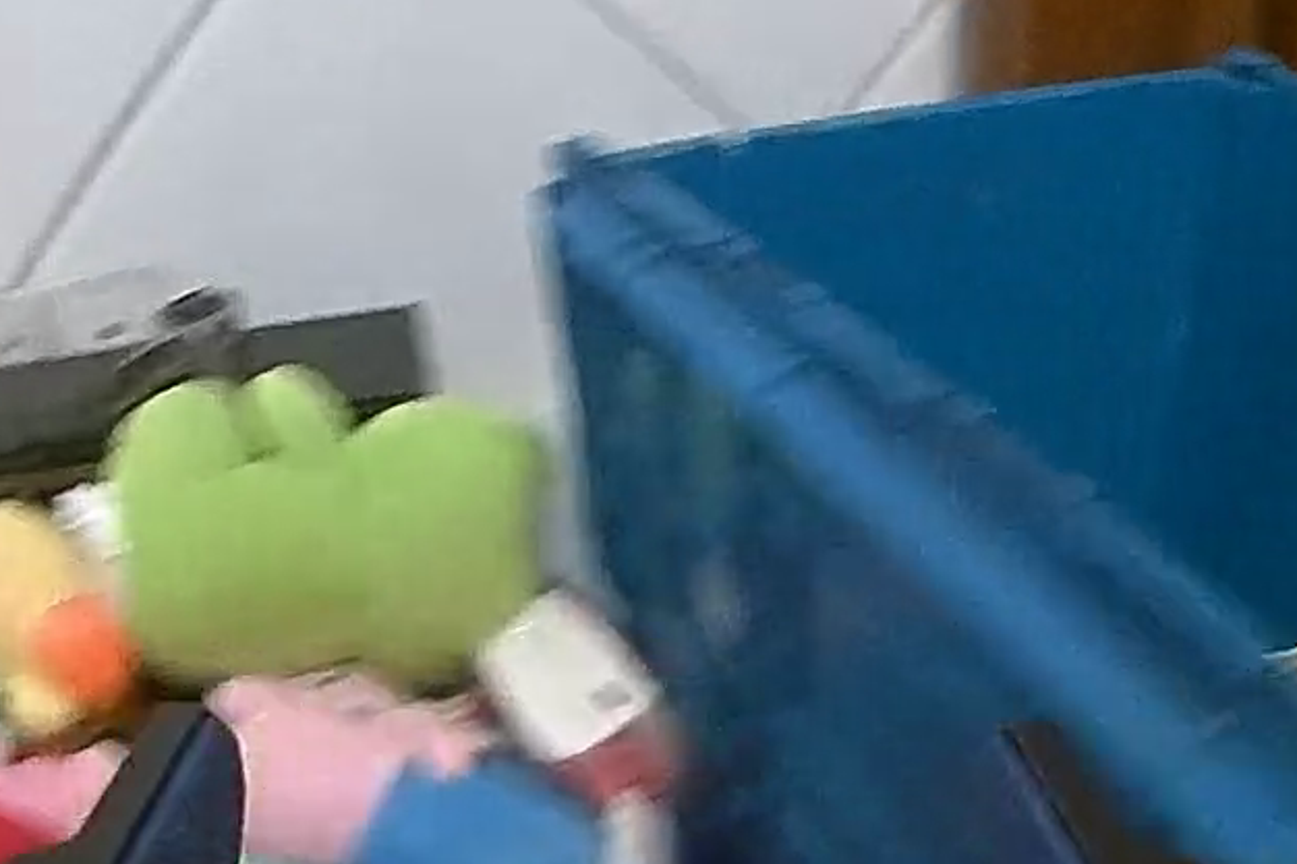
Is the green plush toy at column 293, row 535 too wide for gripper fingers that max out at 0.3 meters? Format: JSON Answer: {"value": false}
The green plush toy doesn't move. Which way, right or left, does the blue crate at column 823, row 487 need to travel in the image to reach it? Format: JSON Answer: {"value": "left"}
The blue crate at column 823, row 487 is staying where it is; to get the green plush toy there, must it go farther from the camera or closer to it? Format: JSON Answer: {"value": "closer"}
